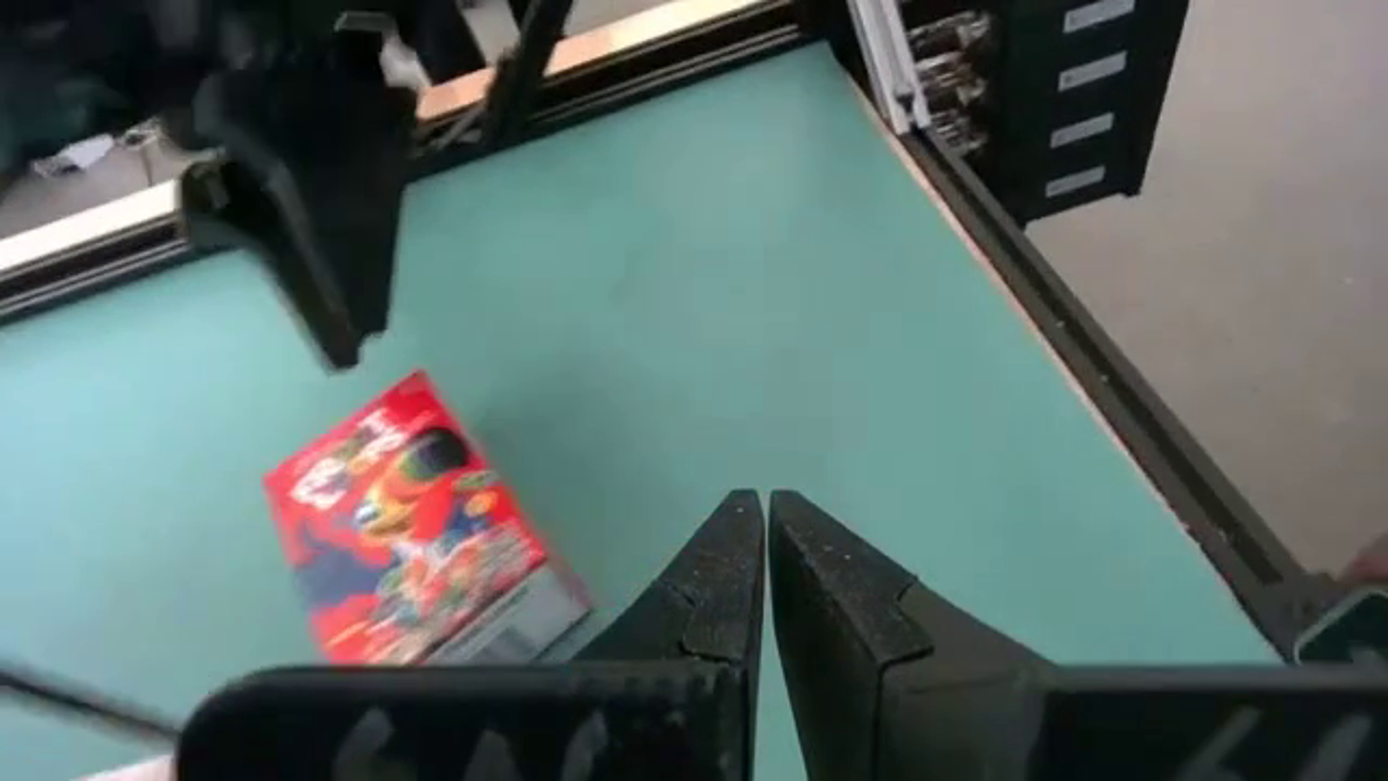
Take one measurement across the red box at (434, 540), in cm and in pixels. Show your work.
True size ≈ 7.4 cm
Edges: (309, 628), (508, 489)
Size in pixels = √((508 - 309)² + (628 - 489)²) = 243 px
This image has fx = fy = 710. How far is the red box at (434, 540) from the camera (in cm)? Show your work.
Distance = focal length × true size / size in pixels = 710 × 7.4 / 243 = 21.6 cm
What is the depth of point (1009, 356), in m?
0.27
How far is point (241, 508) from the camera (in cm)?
31.4
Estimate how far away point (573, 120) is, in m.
0.46
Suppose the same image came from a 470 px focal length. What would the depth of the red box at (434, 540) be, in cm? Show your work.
Distance = focal length × true size / size in pixels = 470 × 7.4 / 243 = 14.3 cm
